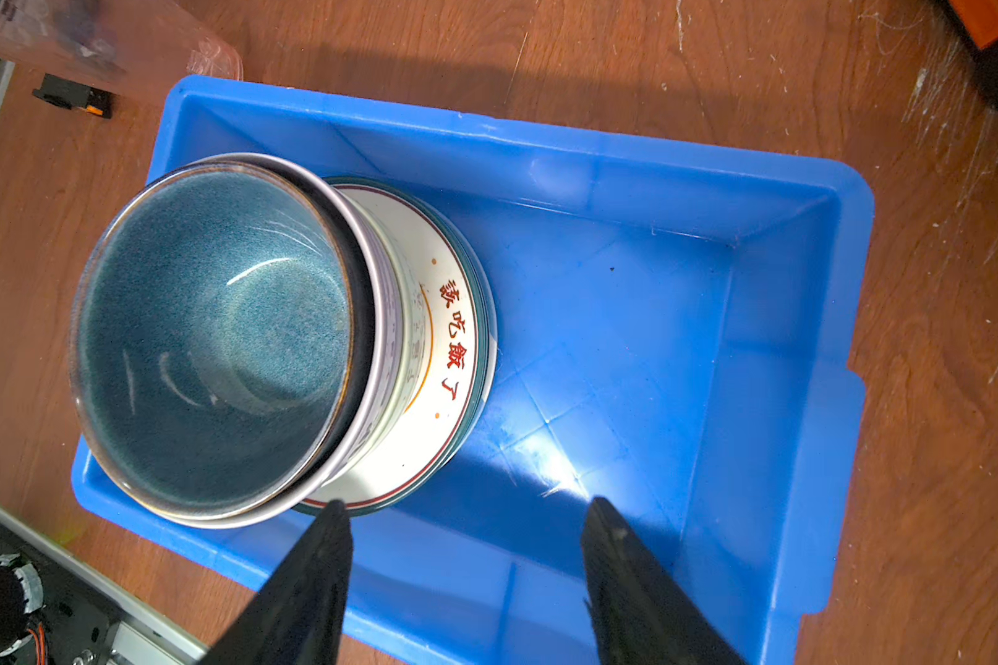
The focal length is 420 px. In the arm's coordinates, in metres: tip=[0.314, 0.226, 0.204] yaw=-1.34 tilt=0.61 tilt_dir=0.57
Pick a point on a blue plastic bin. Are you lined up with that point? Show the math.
Blue plastic bin: at (673, 261)
Going straight down, the gripper lands at: (525, 397)
Offset right in the picture ≈ 0.096 m
Offset up in the picture ≈ 0.082 m
Picture right, in the arm's axes = (cos(yaw), sin(yaw)) = (cos(-1.34), sin(-1.34)) = (0.229, -0.973)
Picture up, in the arm's axes = (-sin(yaw), cos(yaw)) = (0.973, 0.229)
Move = offset right × picture right + offset up × picture up = 0.096 × (0.229, -0.973) + 0.082 × (0.973, 0.229) = (0.102, -0.075) m
Target = tip + move = (0.314, 0.226) + (0.102, -0.075) = (0.416, 0.151) m
Distance to move = √(0.102² + (-0.075)²) = 0.127 m
Lined up (within 0.02 m)? 0.127 ≥ 0.02, so no
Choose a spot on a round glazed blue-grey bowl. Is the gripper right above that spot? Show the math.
Round glazed blue-grey bowl: at (224, 318)
Going straight down, the gripper lands at: (525, 397)
Offset right in the picture ≈ -0.162 m
Offset up in the picture ≈ 0.047 m
Picture right, in the arm's axes = (cos(yaw), sin(yaw)) = (cos(-1.34), sin(-1.34)) = (0.229, -0.973)
Picture up, in the arm's axes = (-sin(yaw), cos(yaw)) = (0.973, 0.229)
Move = offset right × picture right + offset up × picture up = -0.162 × (0.229, -0.973) + 0.047 × (0.973, 0.229) = (0.009, 0.168) m
Target = tip + move = (0.314, 0.226) + (0.009, 0.168) = (0.323, 0.394) m
Distance to move = √(0.009² + 0.168²) = 0.168 m
Lined up (within 0.02 m)? 0.168 ≥ 0.02, so no
